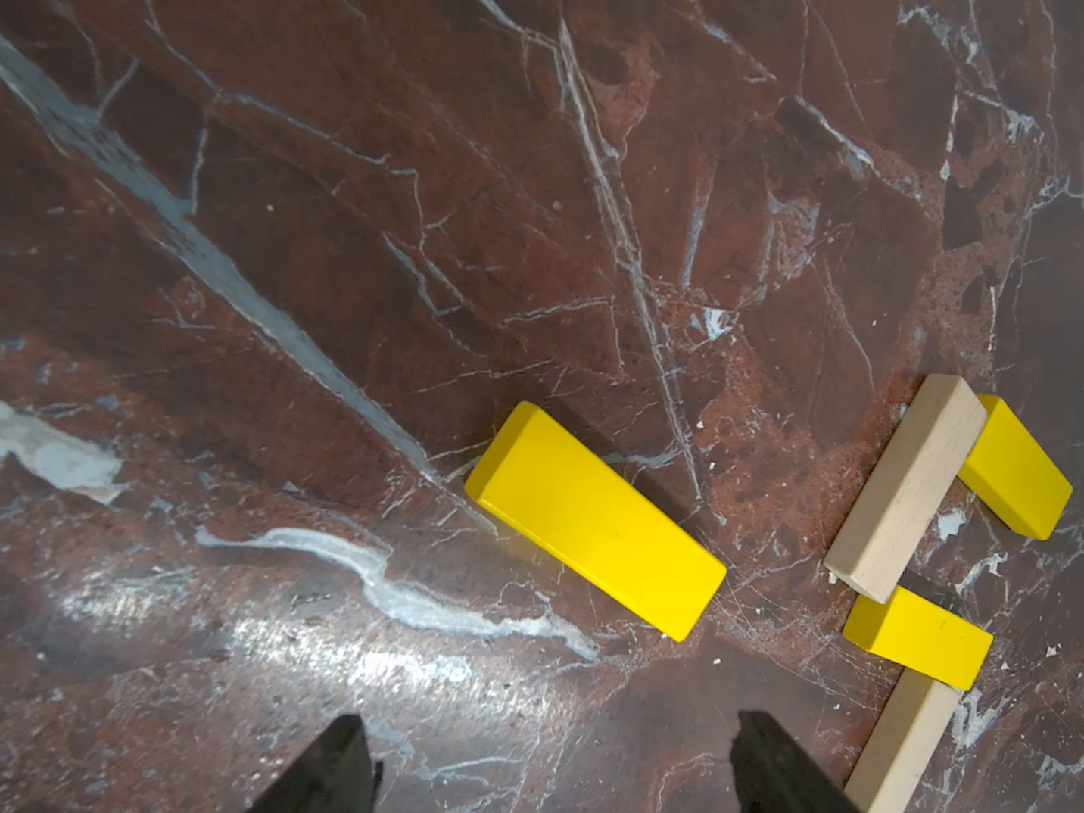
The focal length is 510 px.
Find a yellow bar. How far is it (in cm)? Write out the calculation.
Location: (911, 632)
Edge pixels: (904, 665), (932, 603)
Size in the image = √((932 - 904)² + (665 - 603)²) = 68 px
Actual size ≈ 2.9 cm
Depth = focal length × actual size / size in the image = 510 × 2.9 / 68 = 21.8 cm
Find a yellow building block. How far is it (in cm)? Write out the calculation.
Location: (543, 484)
Edge pixels: (569, 566), (627, 483)
Size in the image = √((627 - 569)² + (566 - 483)²) = 101 px
Actual size ≈ 2.9 cm
Depth = focal length × actual size / size in the image = 510 × 2.9 / 101 = 14.6 cm
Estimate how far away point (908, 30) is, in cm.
18.1
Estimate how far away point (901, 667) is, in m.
0.256
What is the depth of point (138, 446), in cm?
11.8
